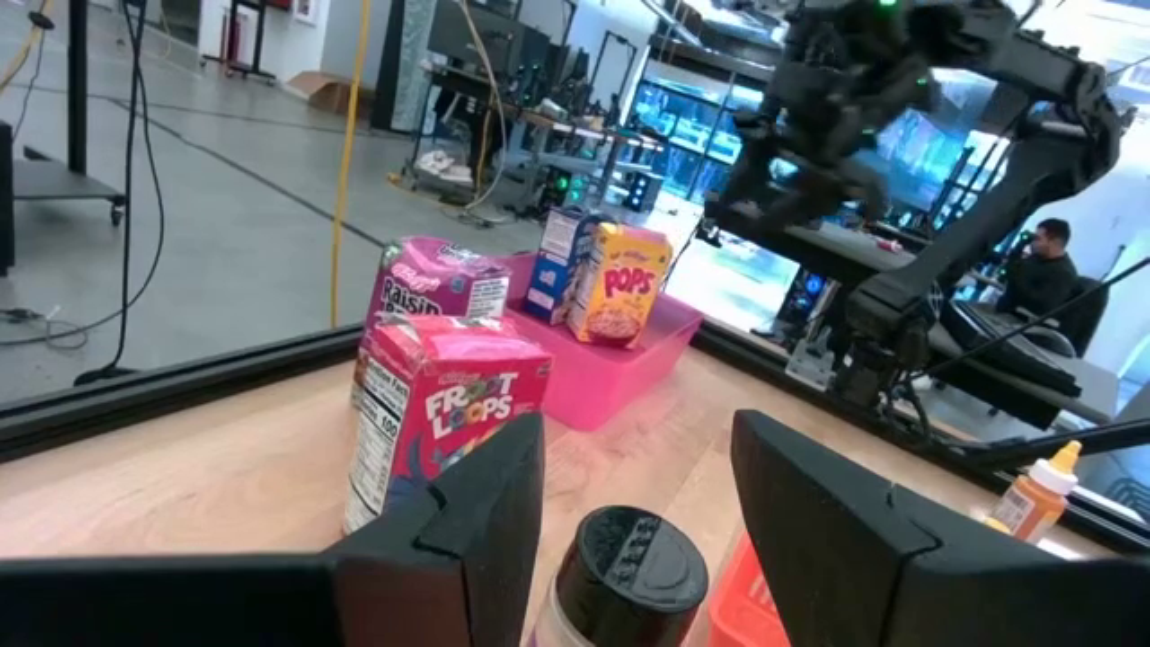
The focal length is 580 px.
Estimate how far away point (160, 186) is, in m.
2.978
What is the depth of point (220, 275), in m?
2.307
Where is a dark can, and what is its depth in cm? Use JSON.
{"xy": [619, 567], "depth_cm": 15.9}
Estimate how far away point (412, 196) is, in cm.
437.7
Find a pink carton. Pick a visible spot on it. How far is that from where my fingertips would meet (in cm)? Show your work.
Where the fingertips would meet: pixel (633, 431), depth ≈ 11.0 cm
Pink carton: pixel (441, 284), depth ≈ 33.5 cm
Ahead = object depth - fingertip depth = 33.5 - 11.0 = 22.5 cm
Right of the fingertips ≈ -9.0 cm
Down from the fingertips ≈ -4.5 cm
Distance = sqrt(ahead^2 + right^2 + down^2) = sqrt(22.5^2 + (-9.0)^2 + (-4.5)^2) = 24.6 cm
